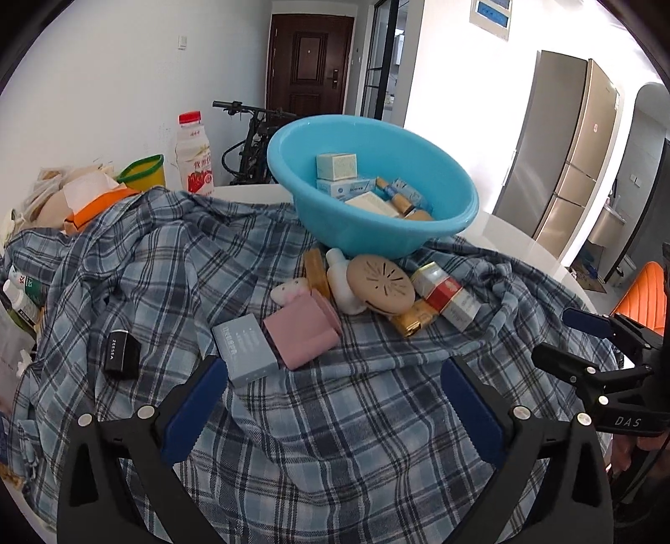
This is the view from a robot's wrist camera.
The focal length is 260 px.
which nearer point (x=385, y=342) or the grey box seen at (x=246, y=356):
the grey box seen at (x=246, y=356)
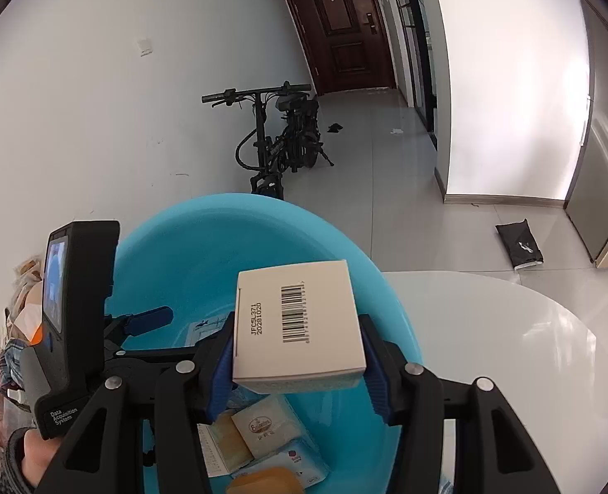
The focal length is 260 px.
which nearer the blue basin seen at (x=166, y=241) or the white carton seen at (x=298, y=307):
the white carton
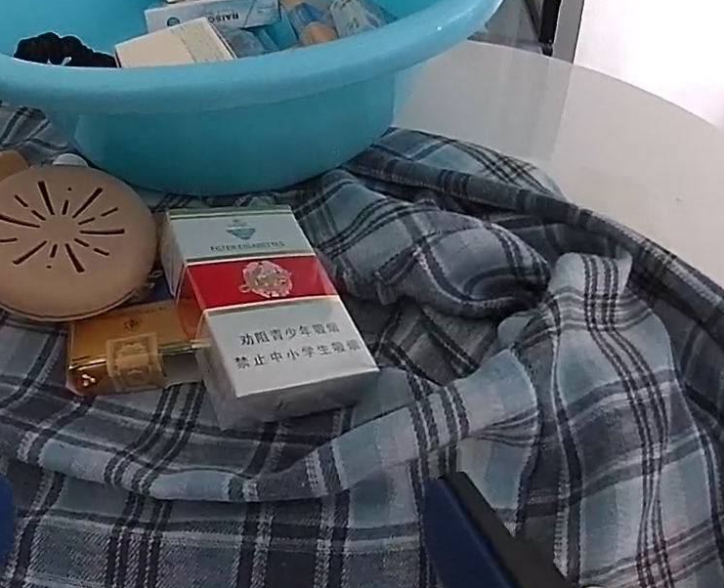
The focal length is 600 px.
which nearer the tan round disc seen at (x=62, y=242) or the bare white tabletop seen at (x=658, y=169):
the tan round disc
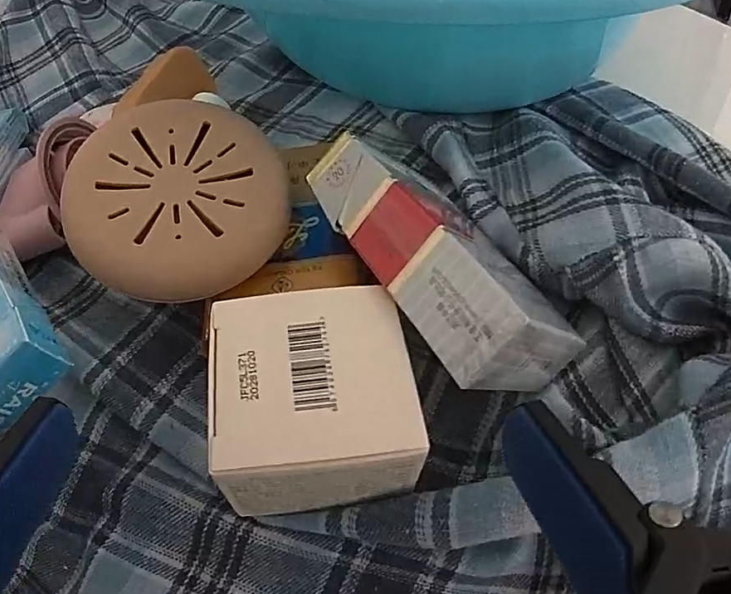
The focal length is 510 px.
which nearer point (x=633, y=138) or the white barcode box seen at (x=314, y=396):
the white barcode box seen at (x=314, y=396)
